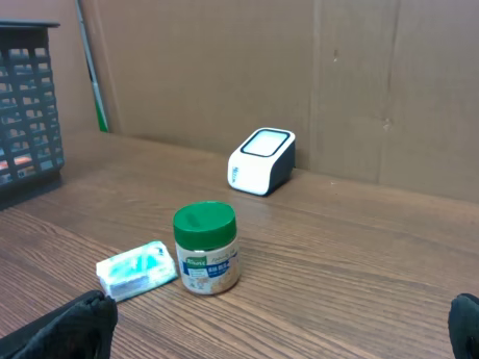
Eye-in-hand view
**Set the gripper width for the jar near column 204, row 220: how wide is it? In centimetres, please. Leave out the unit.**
6.3

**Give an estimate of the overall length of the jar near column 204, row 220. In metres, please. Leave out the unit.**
0.101

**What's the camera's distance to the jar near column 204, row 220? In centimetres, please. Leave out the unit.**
35.5

